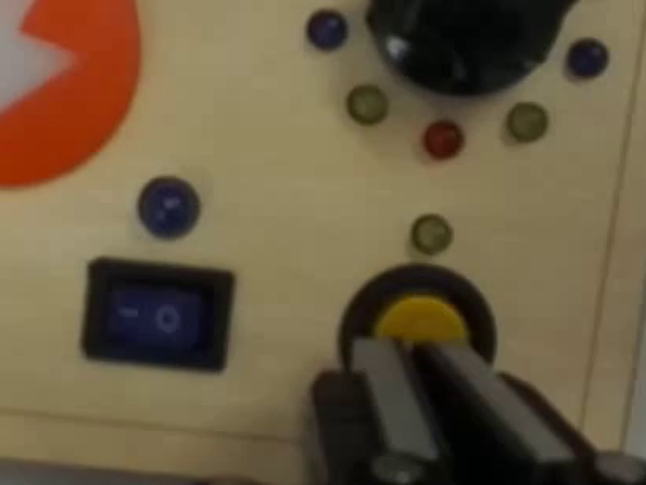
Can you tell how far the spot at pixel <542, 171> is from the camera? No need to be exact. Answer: 17 cm
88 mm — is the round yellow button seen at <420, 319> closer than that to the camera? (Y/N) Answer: N
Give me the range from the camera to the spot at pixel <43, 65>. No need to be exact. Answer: 16 cm
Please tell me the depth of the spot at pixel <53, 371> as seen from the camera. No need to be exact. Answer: 17 cm
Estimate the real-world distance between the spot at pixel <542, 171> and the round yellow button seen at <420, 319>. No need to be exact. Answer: 3 cm
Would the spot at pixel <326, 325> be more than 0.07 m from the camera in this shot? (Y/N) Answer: Y
